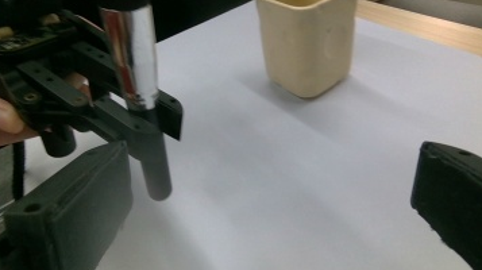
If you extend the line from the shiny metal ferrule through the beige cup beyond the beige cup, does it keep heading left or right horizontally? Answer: right
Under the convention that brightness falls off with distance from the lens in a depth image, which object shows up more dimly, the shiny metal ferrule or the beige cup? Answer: the beige cup
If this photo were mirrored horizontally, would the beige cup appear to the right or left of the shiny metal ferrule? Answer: left
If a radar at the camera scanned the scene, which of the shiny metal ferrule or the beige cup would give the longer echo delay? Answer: the beige cup
